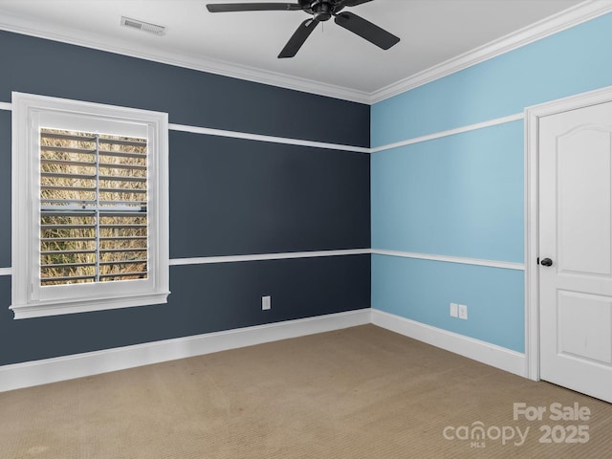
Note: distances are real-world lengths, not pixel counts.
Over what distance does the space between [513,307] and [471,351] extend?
1.94 ft

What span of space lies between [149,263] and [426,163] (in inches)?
111

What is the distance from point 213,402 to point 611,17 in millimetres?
3722

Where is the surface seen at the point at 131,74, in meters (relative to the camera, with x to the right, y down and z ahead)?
(-1.48, -1.32, 3.44)

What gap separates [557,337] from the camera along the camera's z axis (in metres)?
3.00

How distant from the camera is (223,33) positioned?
3.22 meters

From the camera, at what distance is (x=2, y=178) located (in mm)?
2959

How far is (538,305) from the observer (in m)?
3.12

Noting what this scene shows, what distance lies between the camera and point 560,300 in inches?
117

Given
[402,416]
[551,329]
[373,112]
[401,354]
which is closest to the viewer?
[402,416]

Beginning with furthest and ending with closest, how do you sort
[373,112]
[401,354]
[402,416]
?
1. [373,112]
2. [401,354]
3. [402,416]

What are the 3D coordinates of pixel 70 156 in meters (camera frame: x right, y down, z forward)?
(-1.85, -0.57, 3.18)

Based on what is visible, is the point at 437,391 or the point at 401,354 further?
the point at 401,354

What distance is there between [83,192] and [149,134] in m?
0.73

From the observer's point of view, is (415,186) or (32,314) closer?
(32,314)

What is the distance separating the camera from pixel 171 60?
11.7 feet

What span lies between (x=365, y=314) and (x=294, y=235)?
134cm

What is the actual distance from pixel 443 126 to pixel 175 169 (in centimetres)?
256

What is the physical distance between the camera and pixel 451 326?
385 centimetres

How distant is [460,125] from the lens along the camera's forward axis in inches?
148

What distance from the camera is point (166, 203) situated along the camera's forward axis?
3.57 metres

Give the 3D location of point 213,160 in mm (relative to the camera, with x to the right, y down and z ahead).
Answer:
(-865, -650, 3789)

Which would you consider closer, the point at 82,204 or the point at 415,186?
the point at 82,204
